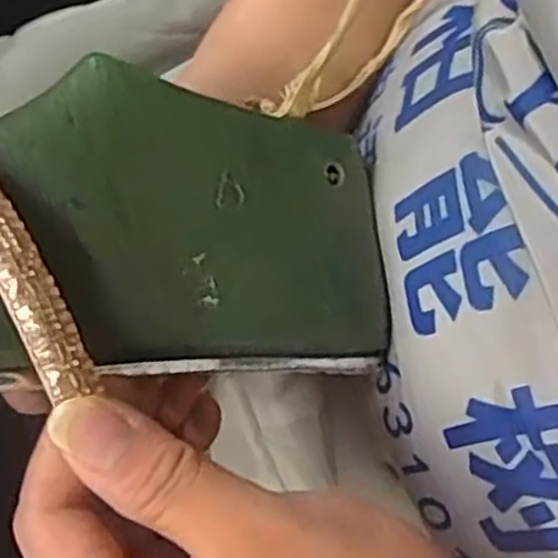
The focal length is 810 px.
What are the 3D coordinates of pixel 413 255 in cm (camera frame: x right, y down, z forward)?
(4.1, -0.7, 25.4)

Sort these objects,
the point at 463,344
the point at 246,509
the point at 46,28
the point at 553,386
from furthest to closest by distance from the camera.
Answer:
the point at 46,28 → the point at 463,344 → the point at 553,386 → the point at 246,509

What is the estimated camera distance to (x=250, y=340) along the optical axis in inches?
9.25

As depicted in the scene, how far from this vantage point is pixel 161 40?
17.77 inches

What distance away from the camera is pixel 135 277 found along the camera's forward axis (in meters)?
0.219

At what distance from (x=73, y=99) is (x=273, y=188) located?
0.210 feet

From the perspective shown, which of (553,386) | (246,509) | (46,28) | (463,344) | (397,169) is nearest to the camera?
(246,509)

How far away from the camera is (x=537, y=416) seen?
21.6 cm

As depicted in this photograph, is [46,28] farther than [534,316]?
Yes

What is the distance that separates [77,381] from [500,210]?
0.123m

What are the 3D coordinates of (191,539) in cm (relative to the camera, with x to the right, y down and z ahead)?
(-2.0, 5.9, 18.0)

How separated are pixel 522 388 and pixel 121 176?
0.403 ft

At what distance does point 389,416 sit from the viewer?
0.890 ft

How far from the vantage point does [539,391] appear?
0.710ft

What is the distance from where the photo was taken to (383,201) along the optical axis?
0.272 meters

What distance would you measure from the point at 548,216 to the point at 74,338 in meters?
0.125

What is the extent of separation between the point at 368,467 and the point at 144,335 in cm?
13.9

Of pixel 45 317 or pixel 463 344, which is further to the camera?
pixel 463 344

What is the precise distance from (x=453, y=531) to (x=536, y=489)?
4.2 cm

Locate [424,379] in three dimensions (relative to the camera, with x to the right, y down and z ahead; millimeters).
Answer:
(44, 31, 251)

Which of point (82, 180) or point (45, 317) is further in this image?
point (82, 180)

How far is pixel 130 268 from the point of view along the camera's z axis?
0.720 feet

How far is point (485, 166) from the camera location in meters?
0.234
